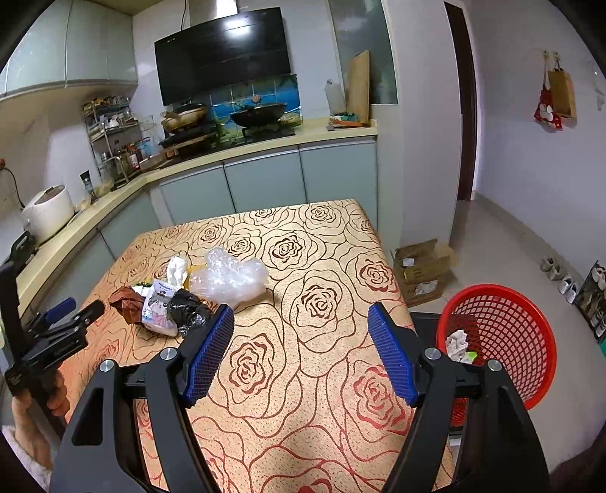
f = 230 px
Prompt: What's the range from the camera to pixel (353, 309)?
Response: 28.4 cm

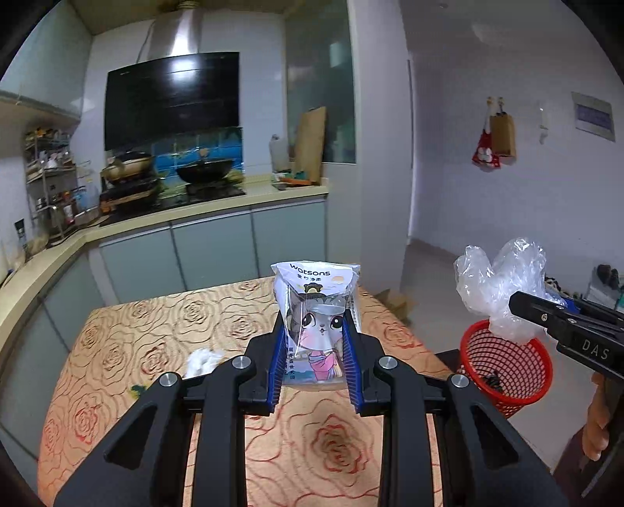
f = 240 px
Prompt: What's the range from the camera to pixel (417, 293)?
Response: 163.1 cm

